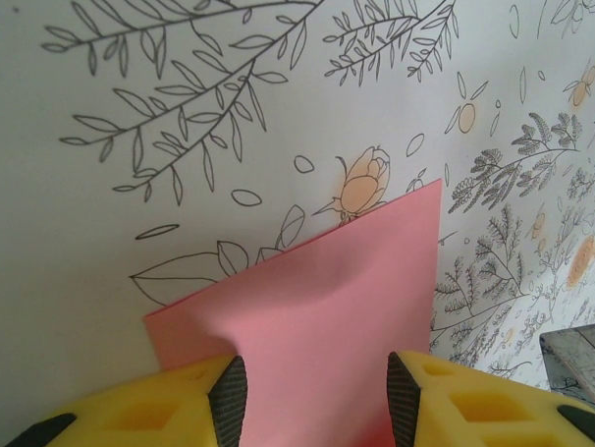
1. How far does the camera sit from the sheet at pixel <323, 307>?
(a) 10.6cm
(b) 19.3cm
a
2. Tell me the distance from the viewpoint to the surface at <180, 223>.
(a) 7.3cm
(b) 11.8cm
a
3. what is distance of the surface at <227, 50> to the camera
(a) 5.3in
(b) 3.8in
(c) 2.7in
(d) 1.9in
c
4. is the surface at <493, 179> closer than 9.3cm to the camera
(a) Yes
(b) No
b
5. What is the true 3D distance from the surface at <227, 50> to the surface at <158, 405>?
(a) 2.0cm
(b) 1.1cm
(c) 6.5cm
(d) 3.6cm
c
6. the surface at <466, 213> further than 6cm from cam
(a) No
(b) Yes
b
